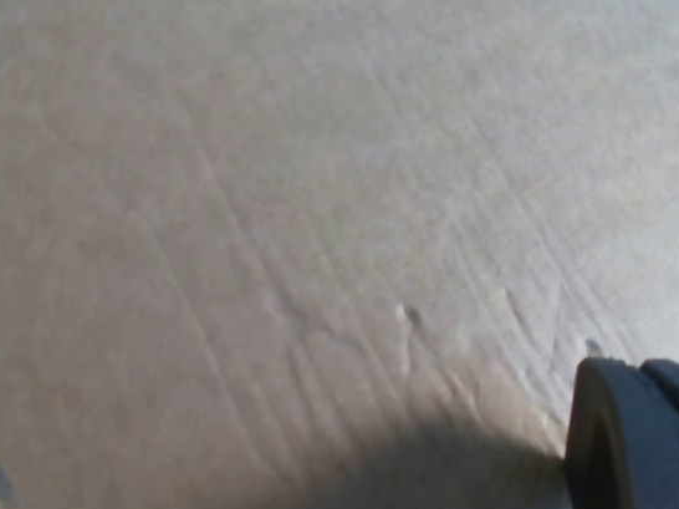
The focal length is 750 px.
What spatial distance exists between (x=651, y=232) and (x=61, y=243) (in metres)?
0.107

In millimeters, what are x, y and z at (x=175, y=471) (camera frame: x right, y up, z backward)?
(-20, -27, -93)

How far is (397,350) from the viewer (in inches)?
4.45

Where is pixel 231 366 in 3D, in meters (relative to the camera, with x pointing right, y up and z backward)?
(-0.015, -0.015, -0.102)

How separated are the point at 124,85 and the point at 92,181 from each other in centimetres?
1.9

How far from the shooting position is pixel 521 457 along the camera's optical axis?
113 mm

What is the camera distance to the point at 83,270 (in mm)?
101

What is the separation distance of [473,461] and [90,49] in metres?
0.085

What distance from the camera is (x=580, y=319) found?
0.129 m

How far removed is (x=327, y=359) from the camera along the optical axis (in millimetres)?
108

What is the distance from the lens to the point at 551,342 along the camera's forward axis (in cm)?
12.5

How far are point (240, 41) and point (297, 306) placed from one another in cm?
5.0

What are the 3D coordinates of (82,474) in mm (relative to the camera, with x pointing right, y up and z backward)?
(-30, -26, -90)

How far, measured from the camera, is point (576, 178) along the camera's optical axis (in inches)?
5.73

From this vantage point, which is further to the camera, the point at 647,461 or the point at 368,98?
the point at 368,98

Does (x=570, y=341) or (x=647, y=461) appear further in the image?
(x=570, y=341)

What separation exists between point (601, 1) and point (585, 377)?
10.5cm

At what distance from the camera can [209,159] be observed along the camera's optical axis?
11.7cm

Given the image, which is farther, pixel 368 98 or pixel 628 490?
pixel 368 98

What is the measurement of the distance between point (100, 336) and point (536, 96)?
9.9 centimetres

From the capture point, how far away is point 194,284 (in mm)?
106
